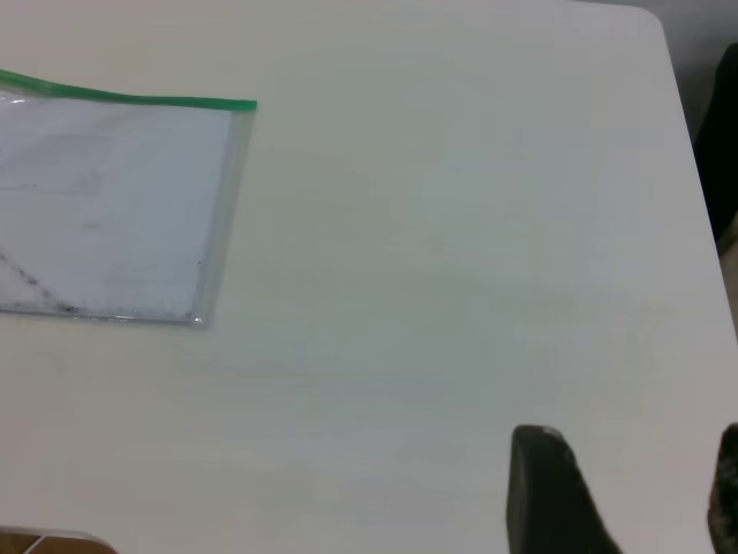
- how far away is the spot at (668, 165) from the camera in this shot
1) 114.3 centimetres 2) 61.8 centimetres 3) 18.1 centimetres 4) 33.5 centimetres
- 2
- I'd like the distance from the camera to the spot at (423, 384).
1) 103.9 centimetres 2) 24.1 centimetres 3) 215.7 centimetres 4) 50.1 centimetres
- 4
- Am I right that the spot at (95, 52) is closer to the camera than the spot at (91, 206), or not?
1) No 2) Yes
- 1
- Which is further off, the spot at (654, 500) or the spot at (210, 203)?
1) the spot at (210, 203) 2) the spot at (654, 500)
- 1
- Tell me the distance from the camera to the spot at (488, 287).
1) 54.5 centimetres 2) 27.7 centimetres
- 1
